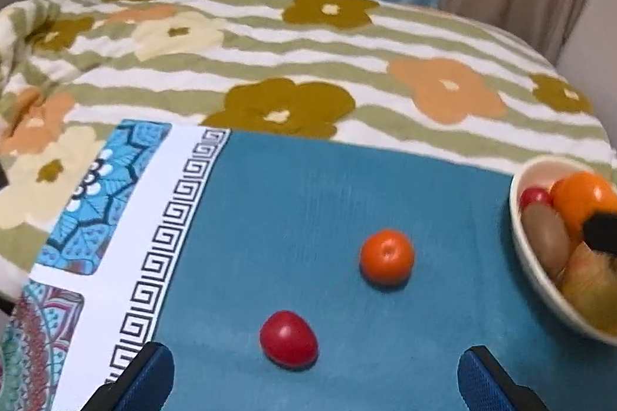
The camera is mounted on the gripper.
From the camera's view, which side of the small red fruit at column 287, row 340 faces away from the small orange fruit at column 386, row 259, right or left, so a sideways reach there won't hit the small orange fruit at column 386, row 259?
Left.
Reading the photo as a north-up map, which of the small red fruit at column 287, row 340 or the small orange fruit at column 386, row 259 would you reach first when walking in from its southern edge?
The small red fruit.
